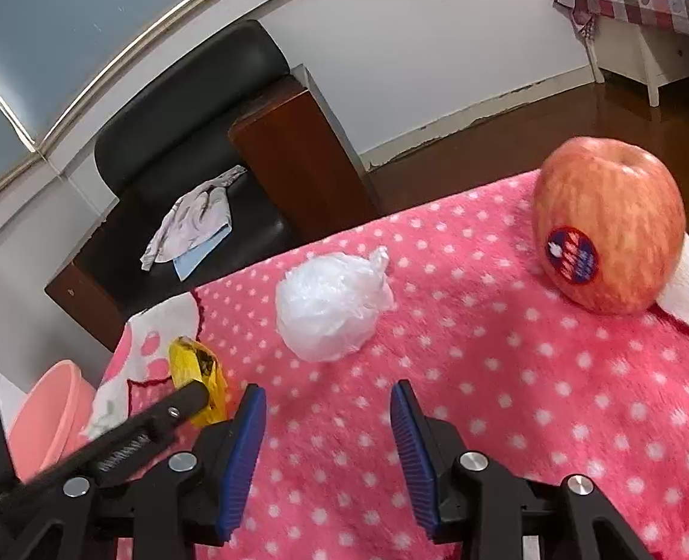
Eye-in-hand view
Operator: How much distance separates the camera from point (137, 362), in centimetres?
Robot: Around 32.6 centimetres
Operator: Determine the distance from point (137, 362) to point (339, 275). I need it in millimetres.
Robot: Around 260 millimetres
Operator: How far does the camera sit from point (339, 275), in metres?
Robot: Around 0.190 metres
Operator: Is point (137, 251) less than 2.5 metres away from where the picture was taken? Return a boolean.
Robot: True
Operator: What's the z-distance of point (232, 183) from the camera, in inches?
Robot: Around 42.9 inches
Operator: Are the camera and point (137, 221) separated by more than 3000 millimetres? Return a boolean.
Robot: False
